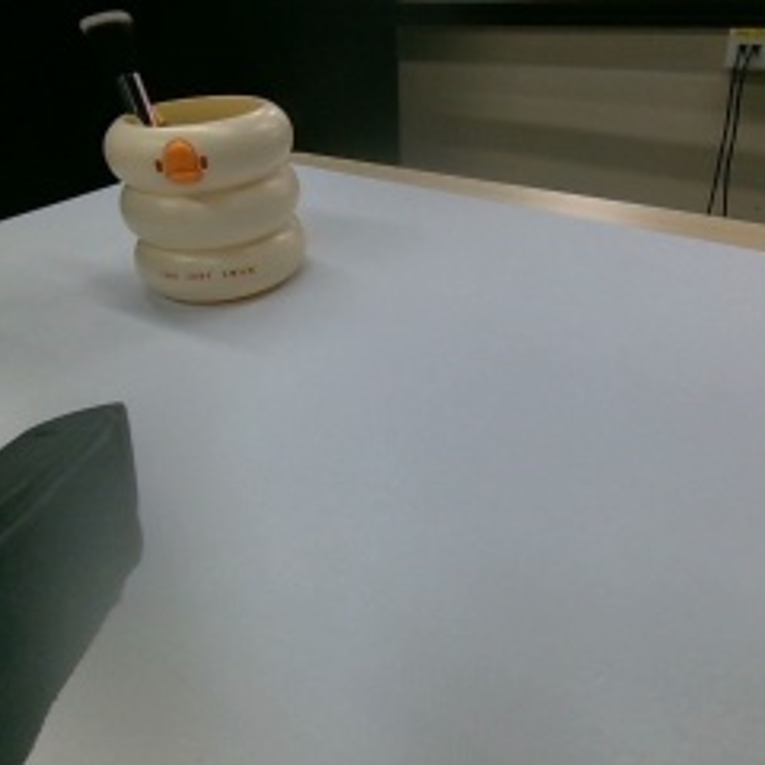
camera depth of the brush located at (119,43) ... 360mm
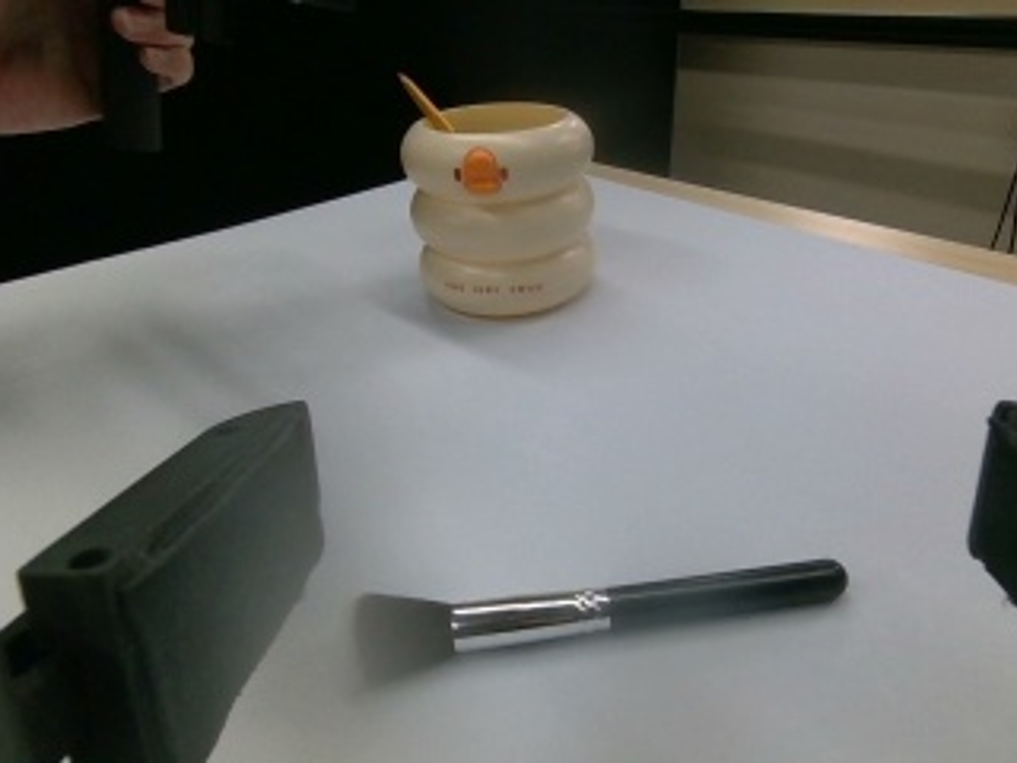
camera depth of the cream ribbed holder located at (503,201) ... 340mm
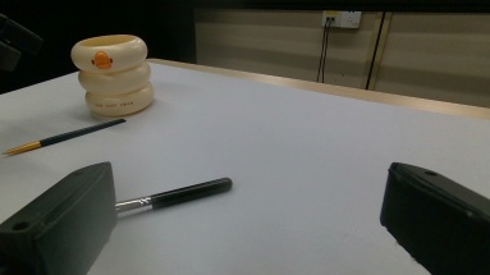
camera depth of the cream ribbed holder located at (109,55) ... 350mm
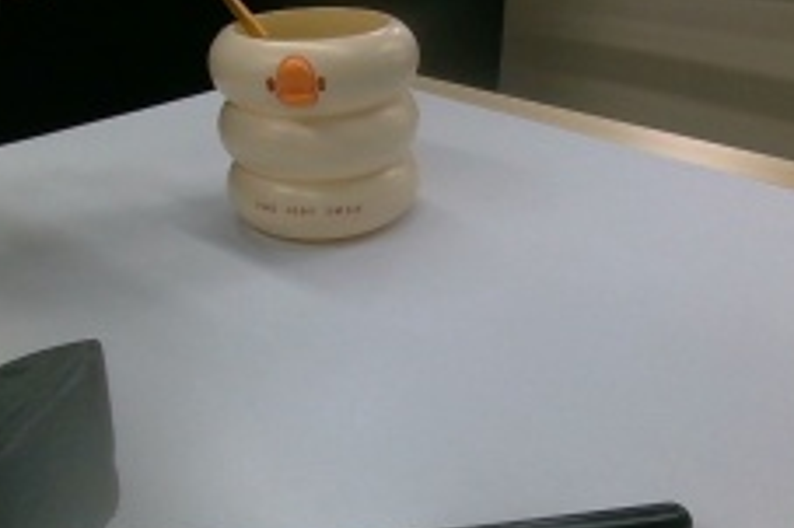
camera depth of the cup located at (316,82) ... 331mm
